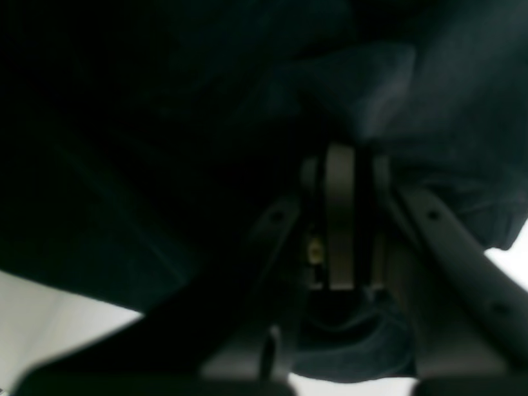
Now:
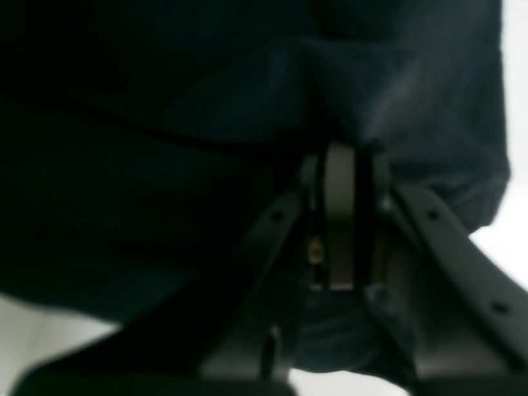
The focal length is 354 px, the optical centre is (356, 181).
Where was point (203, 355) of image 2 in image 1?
on the gripper
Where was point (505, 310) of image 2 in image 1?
on the gripper
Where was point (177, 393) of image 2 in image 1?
on the gripper
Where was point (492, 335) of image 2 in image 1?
on the gripper
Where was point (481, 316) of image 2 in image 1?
on the gripper
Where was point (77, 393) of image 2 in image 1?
on the gripper
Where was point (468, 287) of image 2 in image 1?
on the gripper
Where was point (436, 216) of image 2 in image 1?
on the gripper
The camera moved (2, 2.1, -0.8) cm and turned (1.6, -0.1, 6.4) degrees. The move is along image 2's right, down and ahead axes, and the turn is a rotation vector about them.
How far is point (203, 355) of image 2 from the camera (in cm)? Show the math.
Match in image 1: it moves with the camera, so can't triangulate
Estimated depth ≈ 4.8 cm
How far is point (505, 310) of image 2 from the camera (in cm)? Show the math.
Match in image 1: it moves with the camera, so can't triangulate
Estimated depth ≈ 5.7 cm
